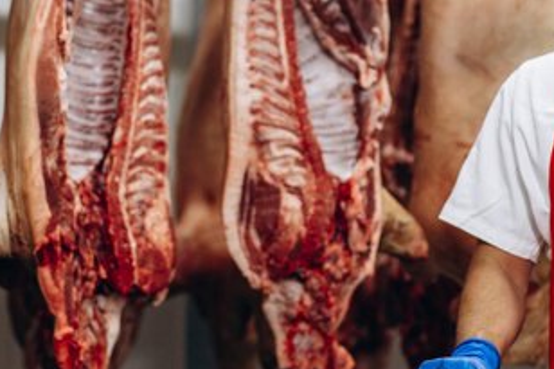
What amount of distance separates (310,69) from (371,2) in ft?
0.62

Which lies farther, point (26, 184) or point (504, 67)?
point (504, 67)

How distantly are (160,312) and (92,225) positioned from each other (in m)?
1.11

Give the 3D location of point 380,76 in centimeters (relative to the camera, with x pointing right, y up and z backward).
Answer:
(21, 22, -333)

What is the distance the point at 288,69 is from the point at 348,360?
0.58m

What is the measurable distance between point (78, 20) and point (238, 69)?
1.06 ft

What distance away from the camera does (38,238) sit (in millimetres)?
2819

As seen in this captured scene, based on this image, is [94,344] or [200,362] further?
[200,362]

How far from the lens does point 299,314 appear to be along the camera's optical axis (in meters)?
3.17

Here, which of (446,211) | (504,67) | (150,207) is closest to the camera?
(446,211)

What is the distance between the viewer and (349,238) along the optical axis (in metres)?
3.22

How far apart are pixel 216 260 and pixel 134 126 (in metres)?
0.48

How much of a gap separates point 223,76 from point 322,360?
1.91 ft

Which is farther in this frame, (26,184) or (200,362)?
(200,362)

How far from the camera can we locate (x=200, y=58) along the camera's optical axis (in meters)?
3.73

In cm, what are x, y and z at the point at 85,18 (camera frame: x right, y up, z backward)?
(-36, 31, -309)

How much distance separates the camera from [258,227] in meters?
3.12

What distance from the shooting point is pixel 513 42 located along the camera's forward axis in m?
3.65

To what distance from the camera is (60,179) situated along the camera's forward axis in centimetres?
290

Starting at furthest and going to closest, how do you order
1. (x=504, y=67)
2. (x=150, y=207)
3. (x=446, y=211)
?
1. (x=504, y=67)
2. (x=150, y=207)
3. (x=446, y=211)

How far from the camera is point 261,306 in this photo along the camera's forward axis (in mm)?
3190

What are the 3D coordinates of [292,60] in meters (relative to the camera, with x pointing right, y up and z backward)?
(0.03, 0.24, -3.23)

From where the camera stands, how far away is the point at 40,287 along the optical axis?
9.33 feet
